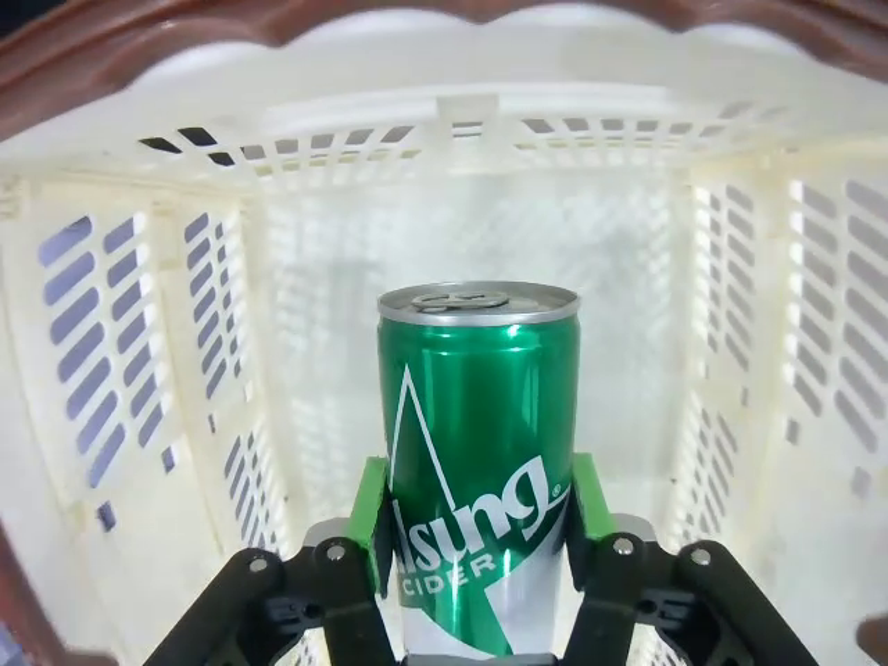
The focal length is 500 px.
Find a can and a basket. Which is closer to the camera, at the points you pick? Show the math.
Can: pixel (479, 357), depth ≈ 10.8 cm
Basket: pixel (208, 225), depth ≈ 20.7 cm
Comparison: 10.8 < 20.7
Answer: can
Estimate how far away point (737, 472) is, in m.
0.197
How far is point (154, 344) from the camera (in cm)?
16.4
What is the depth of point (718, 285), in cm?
21.5
